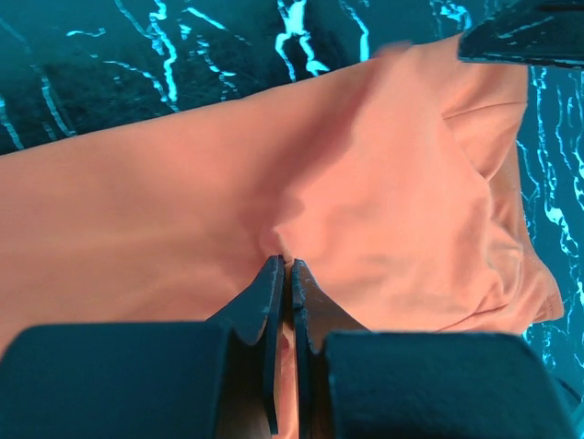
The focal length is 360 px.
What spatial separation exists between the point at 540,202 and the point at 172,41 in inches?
12.87

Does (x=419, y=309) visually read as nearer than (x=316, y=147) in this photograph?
No

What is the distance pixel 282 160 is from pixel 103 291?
0.337 ft

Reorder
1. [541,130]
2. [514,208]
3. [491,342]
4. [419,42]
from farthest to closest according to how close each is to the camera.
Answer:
[541,130] > [514,208] > [419,42] > [491,342]

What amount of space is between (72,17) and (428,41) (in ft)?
0.675

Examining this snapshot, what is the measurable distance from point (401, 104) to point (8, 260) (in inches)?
8.06

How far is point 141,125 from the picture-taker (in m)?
0.152

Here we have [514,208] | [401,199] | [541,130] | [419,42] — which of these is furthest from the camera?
[541,130]

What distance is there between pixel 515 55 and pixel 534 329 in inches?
10.99

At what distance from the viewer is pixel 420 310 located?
22.6cm

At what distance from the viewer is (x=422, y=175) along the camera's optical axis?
0.219 m

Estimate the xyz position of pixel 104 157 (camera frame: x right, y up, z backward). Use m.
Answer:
(-0.077, 0.026, -0.147)

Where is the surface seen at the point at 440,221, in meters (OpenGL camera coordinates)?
(0.096, -0.001, -0.231)

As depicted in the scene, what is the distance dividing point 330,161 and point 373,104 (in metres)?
0.045

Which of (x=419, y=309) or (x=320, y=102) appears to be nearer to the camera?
(x=320, y=102)

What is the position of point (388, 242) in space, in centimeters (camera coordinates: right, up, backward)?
(5.7, -1.3, -21.1)

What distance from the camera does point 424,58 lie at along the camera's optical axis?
0.745ft

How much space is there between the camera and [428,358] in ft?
0.105

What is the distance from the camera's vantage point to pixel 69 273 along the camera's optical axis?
0.474 feet

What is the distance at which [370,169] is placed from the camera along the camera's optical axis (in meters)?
0.201

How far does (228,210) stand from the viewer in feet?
0.577

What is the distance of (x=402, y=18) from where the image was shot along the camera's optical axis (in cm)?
22.5

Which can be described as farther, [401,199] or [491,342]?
[401,199]
